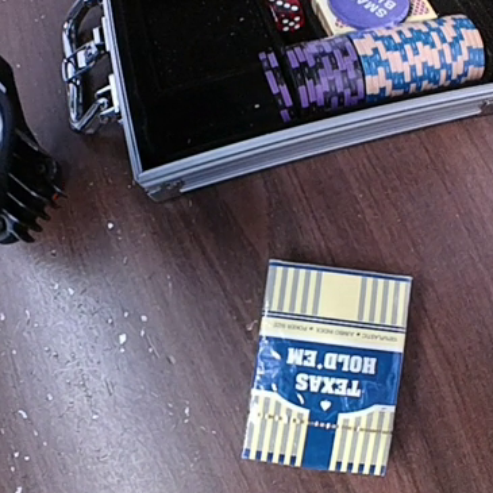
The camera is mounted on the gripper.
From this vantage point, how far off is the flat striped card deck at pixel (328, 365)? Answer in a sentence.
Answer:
The distance between the lens and the flat striped card deck at pixel (328, 365) is 194 millimetres.
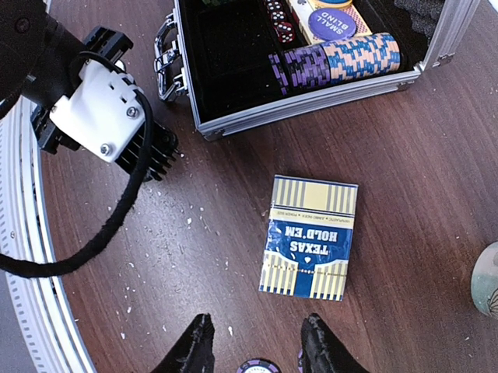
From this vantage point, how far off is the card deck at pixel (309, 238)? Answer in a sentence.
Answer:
The distance between the lens and the card deck at pixel (309, 238) is 191 millimetres.
